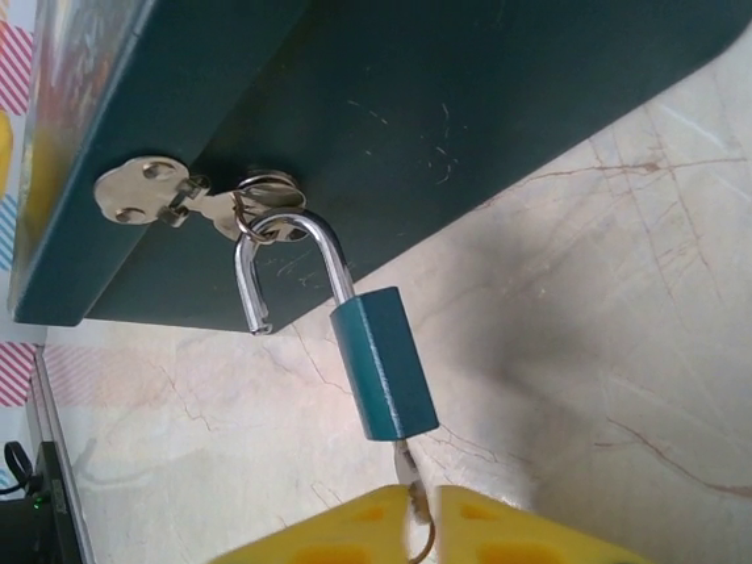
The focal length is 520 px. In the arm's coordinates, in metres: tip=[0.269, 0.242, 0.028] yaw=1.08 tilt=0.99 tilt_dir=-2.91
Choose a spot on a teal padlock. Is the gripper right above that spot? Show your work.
Teal padlock: pixel (385, 366)
Where the gripper would land: (490, 501)
Offset right in the picture ≈ 0.002 m
Offset up in the picture ≈ 0.026 m
Picture right, in the arm's axes = (cos(yaw), sin(yaw)) = (cos(1.08), sin(1.08)) = (0.471, 0.882)
Picture up, in the arm's axes = (-sin(yaw), cos(yaw)) = (-0.882, 0.471)
Move = offset right × picture right + offset up × picture up = 0.002 × (0.471, 0.882) + 0.026 × (-0.882, 0.471) = (-0.022, 0.014) m
Goal = tip + move = (0.269, 0.242) + (-0.022, 0.014) = (0.247, 0.256) m
Length of the move = √((-0.022)² + 0.014²) = 0.026 m
Lined up (within 0.02 m)? 0.026 ≥ 0.02, so no
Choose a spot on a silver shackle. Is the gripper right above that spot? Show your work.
Silver shackle: pixel (339, 280)
Where the gripper would land: (490, 501)
Offset right in the picture ≈ -0.007 m
Offset up in the picture ≈ 0.042 m
Picture right, in the arm's axes = (cos(yaw), sin(yaw)) = (cos(1.08), sin(1.08)) = (0.471, 0.882)
Picture up, in the arm's axes = (-sin(yaw), cos(yaw)) = (-0.882, 0.471)
Move = offset right × picture right + offset up × picture up = -0.007 × (0.471, 0.882) + 0.042 × (-0.882, 0.471) = (-0.040, 0.014) m
Goal = tip + move = (0.269, 0.242) + (-0.040, 0.014) = (0.229, 0.256) m
Length of the move = √((-0.040)² + 0.014²) = 0.042 m
Lined up (within 0.02 m)? 0.042 ≥ 0.02, so no
